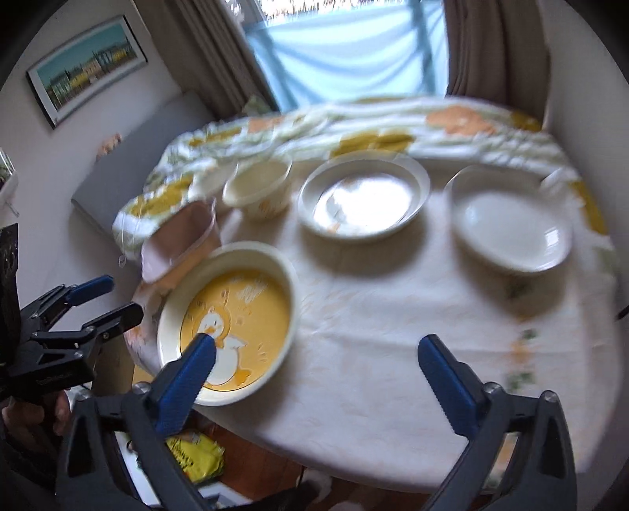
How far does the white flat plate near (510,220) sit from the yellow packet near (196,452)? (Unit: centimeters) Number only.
124.5
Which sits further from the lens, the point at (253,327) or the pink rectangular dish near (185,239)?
pink rectangular dish near (185,239)
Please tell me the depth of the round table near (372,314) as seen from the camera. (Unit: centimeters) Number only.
23.5
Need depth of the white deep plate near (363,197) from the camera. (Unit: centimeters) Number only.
33.4
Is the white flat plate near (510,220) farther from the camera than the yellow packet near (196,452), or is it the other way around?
yellow packet
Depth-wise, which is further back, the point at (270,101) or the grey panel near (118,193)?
point at (270,101)
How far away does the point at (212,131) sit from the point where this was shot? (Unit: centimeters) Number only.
120.3
